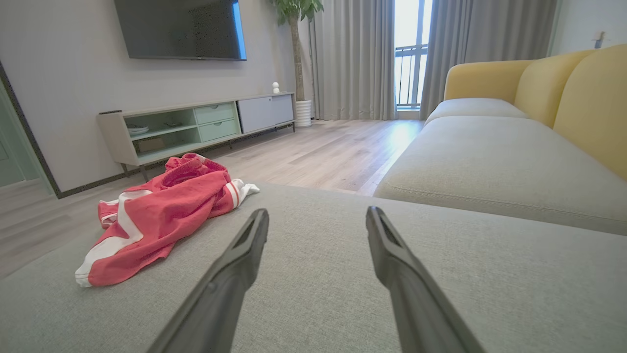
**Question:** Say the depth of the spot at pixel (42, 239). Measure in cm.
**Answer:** About 119 centimetres.

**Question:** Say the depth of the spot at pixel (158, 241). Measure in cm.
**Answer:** About 33 centimetres.

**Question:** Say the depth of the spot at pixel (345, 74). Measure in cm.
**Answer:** About 371 centimetres.

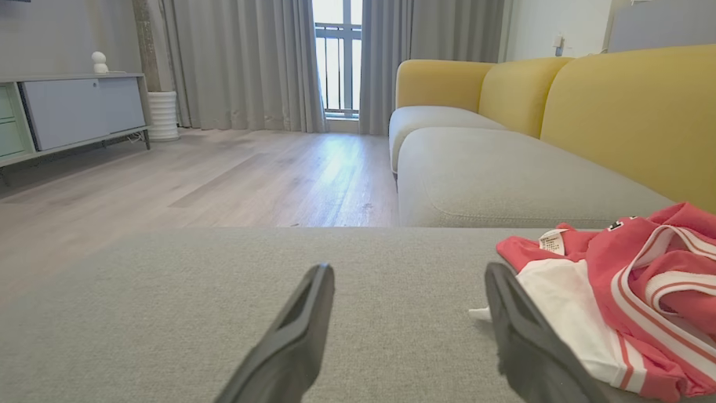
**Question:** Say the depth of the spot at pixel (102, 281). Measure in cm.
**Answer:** About 38 centimetres.

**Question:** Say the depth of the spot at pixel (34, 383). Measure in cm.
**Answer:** About 25 centimetres.

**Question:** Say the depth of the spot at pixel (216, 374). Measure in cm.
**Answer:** About 25 centimetres.

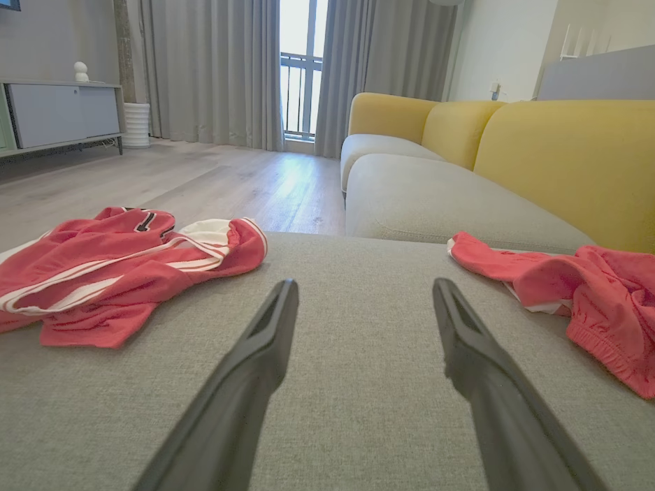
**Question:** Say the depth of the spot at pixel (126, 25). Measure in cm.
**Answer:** About 291 centimetres.

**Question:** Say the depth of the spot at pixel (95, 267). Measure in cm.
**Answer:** About 30 centimetres.

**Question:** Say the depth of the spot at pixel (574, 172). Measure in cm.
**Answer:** About 92 centimetres.

